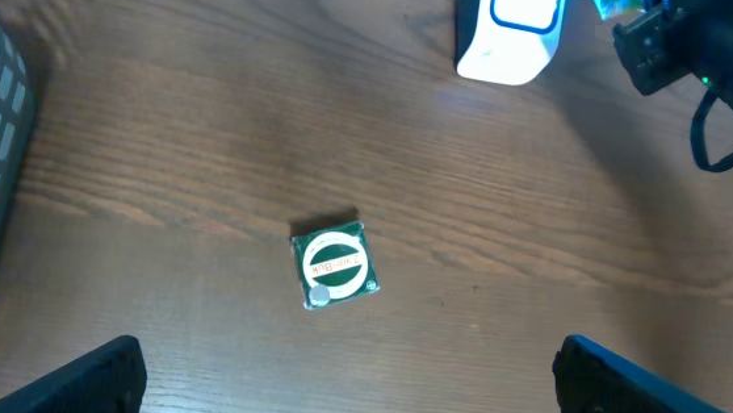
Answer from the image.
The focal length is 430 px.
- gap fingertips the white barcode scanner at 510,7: 41.0 cm
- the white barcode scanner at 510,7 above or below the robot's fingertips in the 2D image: above
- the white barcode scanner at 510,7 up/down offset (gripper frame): 6.8 cm up
